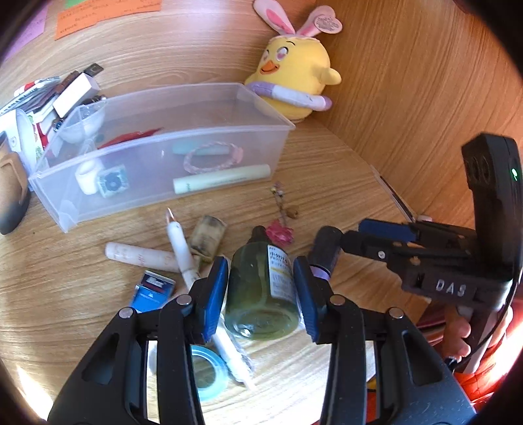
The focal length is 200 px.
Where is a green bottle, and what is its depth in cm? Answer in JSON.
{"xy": [262, 306], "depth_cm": 8.6}
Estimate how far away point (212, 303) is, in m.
0.079
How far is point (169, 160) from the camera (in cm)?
15.3
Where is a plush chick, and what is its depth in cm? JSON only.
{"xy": [296, 62], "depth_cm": 25.3}
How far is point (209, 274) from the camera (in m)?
0.098
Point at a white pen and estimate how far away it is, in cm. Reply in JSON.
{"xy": [240, 371], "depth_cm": 10.0}
